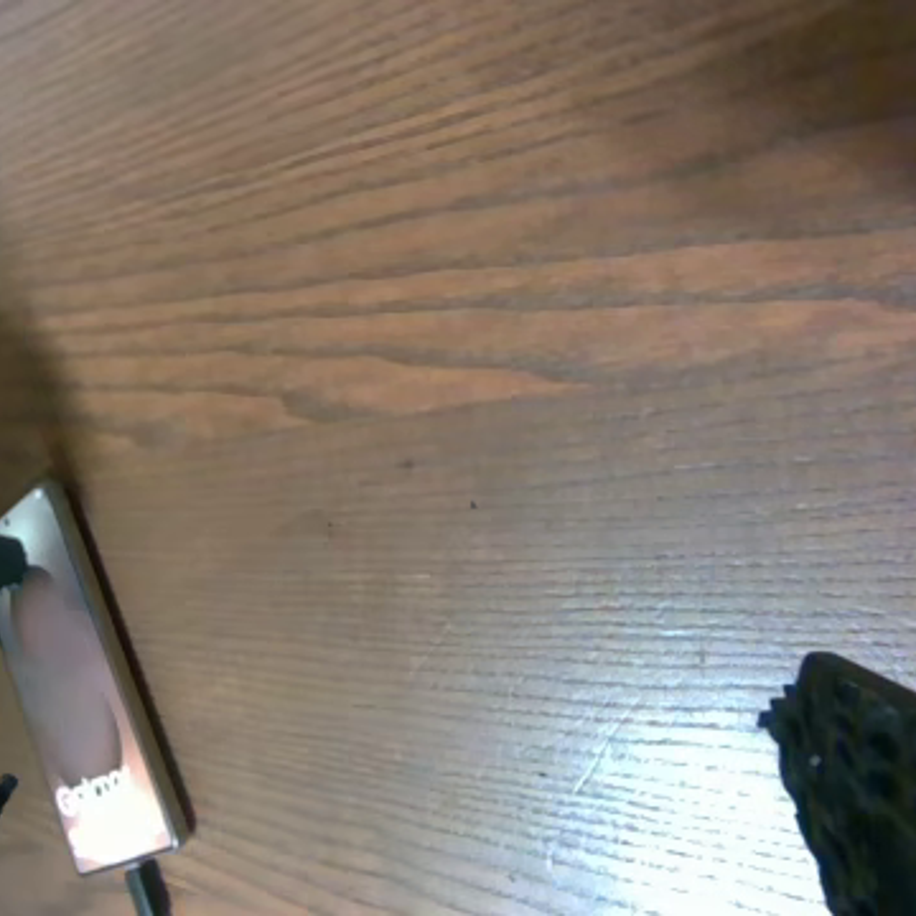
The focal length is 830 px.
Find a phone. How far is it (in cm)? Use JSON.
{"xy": [97, 741], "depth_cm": 34.2}
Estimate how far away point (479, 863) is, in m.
0.252
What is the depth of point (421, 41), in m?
0.251
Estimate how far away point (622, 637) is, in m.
0.224
